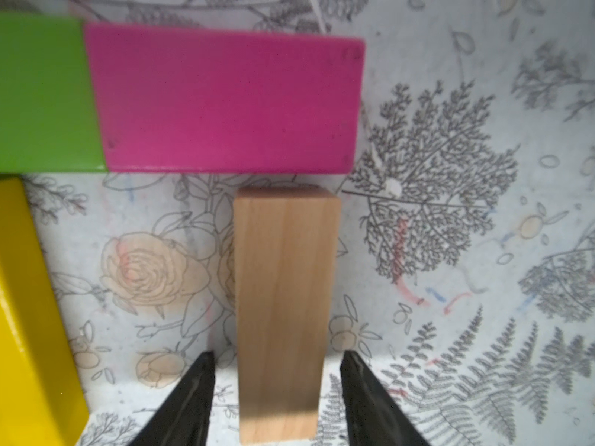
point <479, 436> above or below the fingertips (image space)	below
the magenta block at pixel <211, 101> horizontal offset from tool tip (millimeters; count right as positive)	-16
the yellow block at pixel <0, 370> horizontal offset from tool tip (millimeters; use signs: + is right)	-85
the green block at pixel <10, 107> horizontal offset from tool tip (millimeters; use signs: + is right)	-57
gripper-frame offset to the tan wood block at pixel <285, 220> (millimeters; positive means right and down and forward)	1, -58, -1
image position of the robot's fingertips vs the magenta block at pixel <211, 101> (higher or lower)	lower
